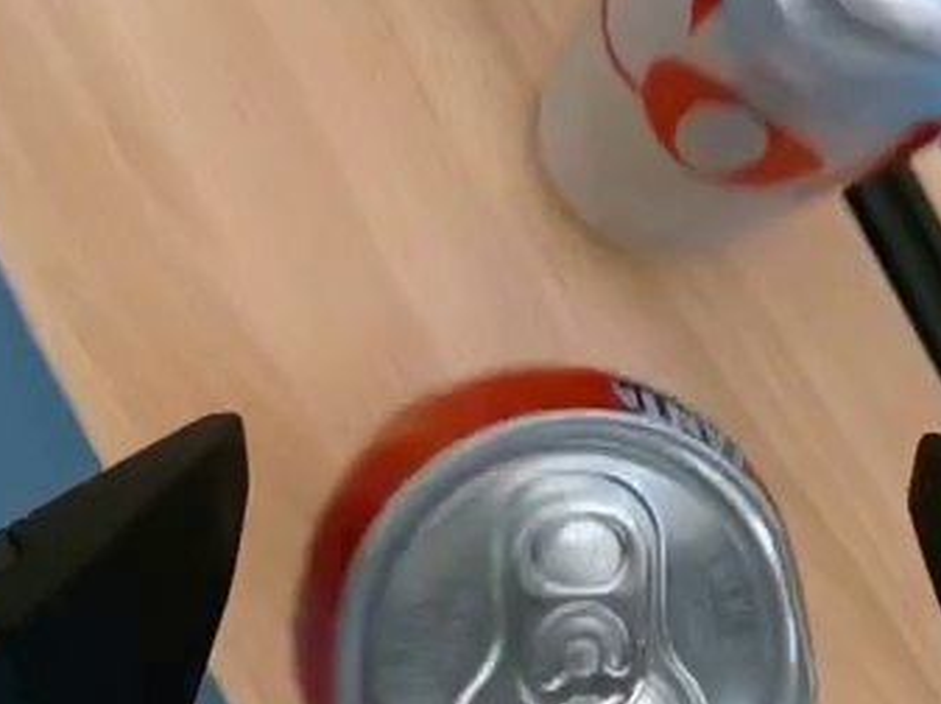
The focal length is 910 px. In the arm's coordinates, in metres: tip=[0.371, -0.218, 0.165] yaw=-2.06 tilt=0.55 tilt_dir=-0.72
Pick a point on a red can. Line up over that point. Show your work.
Red can: at (554, 624)
Where the gripper would land: (583, 476)
Error right in the image ≈ -0.004 m
Error up in the image ≈ -0.019 m
Image right, in the arm's axes = (cos(yaw), sin(yaw)) = (cos(-2.06), sin(-2.06)) = (-0.470, -0.883)
Image up, in the arm's axes = (-sin(yaw), cos(yaw)) = (0.883, -0.470)
Move = error right × image right + error up × image up = -0.004 × (-0.470, -0.883) + (-0.019) × (0.883, -0.470) = (-0.015, 0.012) m
Goal = tip + move = (0.371, -0.218) + (-0.015, 0.012) = (0.356, -0.206) m
Distance to move = √((-0.015)² + 0.012²) = 0.019 m
Lined up before moving (within 0.02 m)? 0.019 < 0.02, so yes
